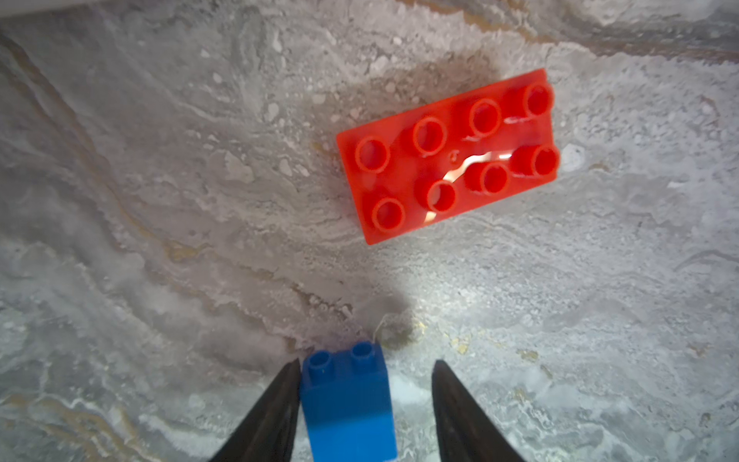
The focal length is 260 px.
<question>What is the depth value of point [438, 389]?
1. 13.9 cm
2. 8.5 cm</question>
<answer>2</answer>
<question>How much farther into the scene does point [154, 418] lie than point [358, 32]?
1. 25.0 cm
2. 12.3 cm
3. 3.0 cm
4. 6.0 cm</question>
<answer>3</answer>
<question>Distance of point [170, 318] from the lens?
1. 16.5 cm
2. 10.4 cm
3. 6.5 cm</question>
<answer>2</answer>
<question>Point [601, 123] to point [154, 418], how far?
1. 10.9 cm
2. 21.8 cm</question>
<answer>2</answer>
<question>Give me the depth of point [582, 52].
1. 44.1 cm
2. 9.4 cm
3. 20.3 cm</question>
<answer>2</answer>
